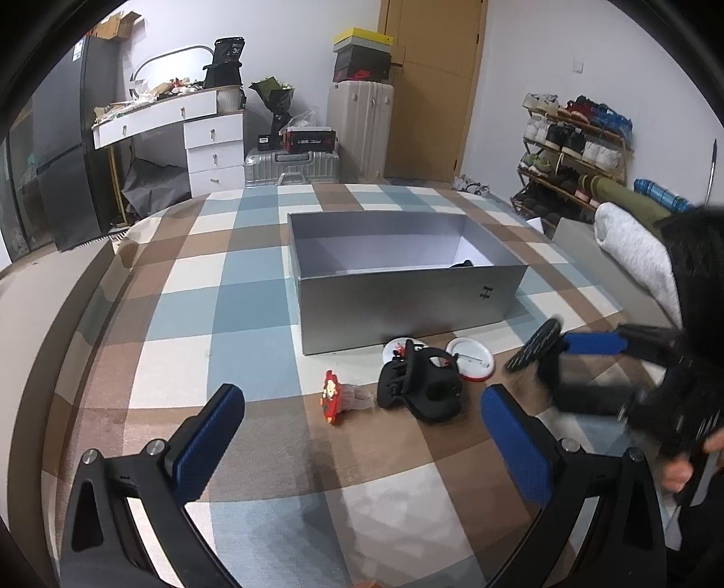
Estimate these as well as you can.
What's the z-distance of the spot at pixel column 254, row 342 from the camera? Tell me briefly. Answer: The spot at pixel column 254, row 342 lies at roughly 7.6 inches from the camera.
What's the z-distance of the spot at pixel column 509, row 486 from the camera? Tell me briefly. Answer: The spot at pixel column 509, row 486 lies at roughly 5.0 inches from the camera.
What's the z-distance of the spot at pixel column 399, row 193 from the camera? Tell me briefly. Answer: The spot at pixel column 399, row 193 lies at roughly 19.4 inches from the camera.
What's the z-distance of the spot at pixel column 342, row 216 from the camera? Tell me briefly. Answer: The spot at pixel column 342, row 216 lies at roughly 9.1 inches from the camera.
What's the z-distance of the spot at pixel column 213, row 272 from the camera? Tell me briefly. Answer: The spot at pixel column 213, row 272 lies at roughly 10.0 inches from the camera.
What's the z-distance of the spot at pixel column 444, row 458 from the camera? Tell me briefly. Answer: The spot at pixel column 444, row 458 lies at roughly 5.6 inches from the camera.
